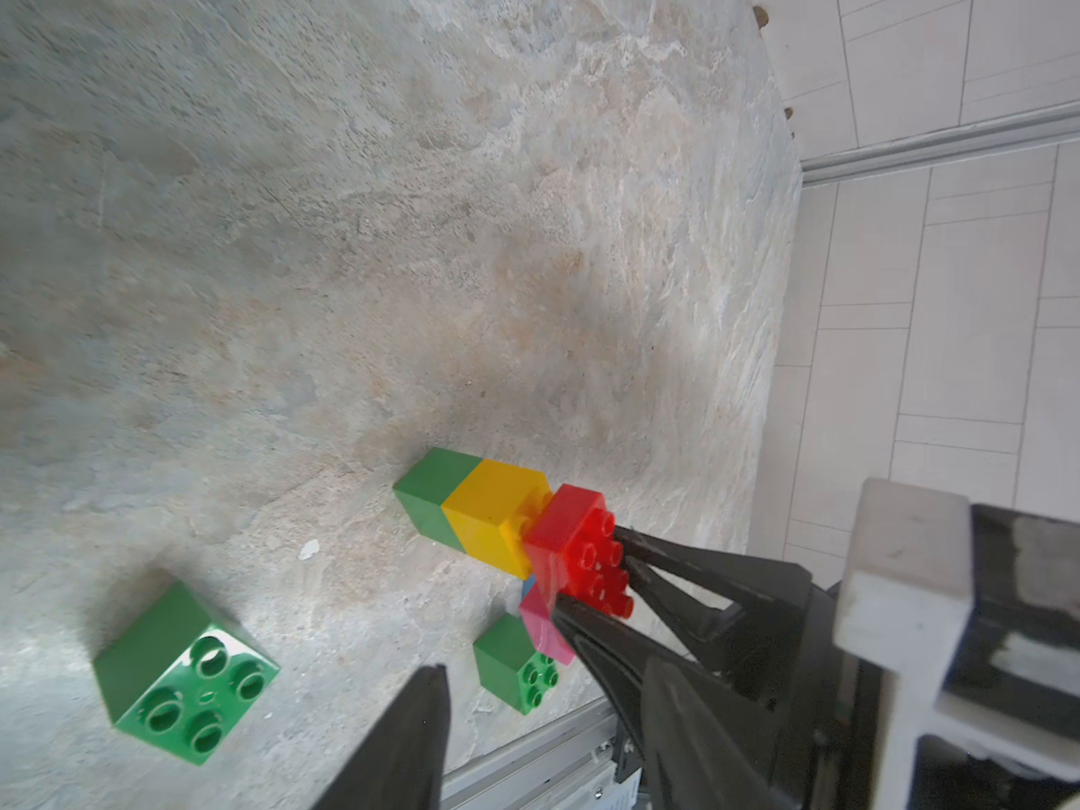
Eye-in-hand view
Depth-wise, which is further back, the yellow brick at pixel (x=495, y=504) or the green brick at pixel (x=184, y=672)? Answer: Comparing how far the yellow brick at pixel (x=495, y=504) and the green brick at pixel (x=184, y=672) are from the camera, the farther is the yellow brick.
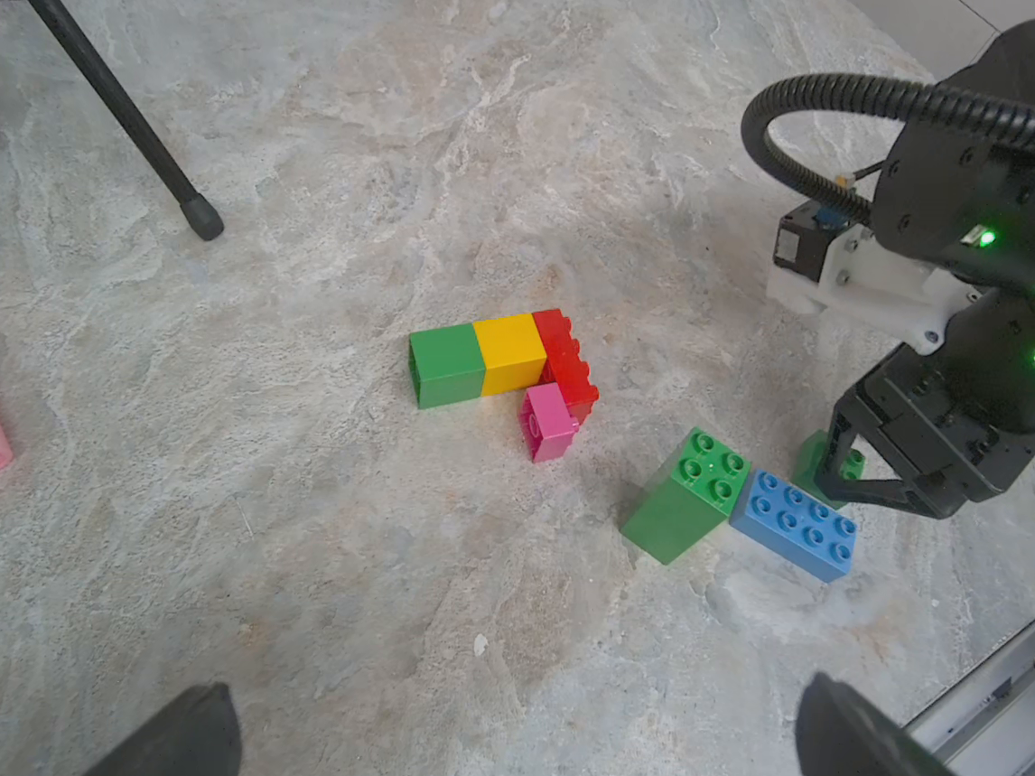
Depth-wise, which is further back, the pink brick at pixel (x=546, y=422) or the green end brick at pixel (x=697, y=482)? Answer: Comparing how far the pink brick at pixel (x=546, y=422) and the green end brick at pixel (x=697, y=482) are from the camera, the farther is the pink brick.
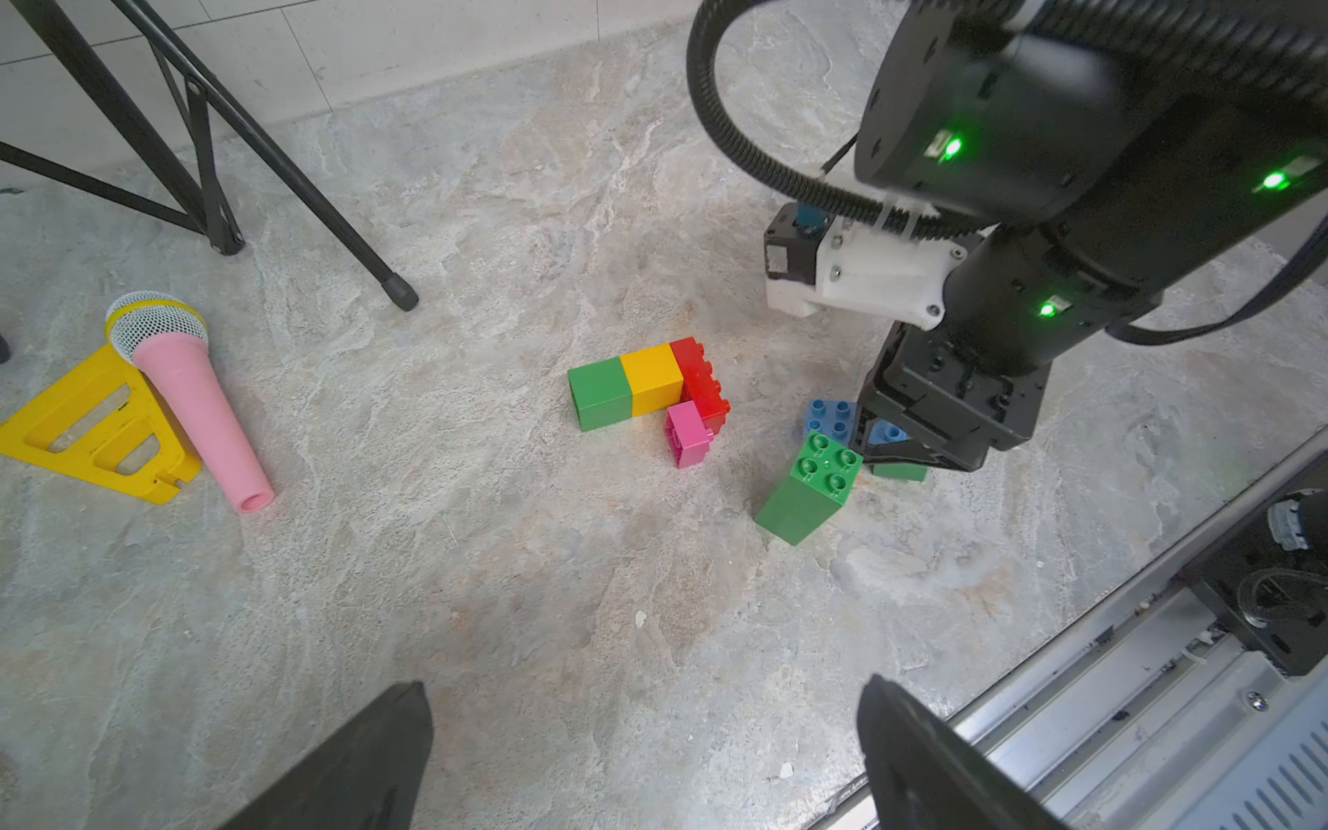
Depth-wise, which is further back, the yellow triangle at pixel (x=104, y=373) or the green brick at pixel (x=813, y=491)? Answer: Comparing how far the yellow triangle at pixel (x=104, y=373) and the green brick at pixel (x=813, y=491) are from the camera, the farther is the yellow triangle.
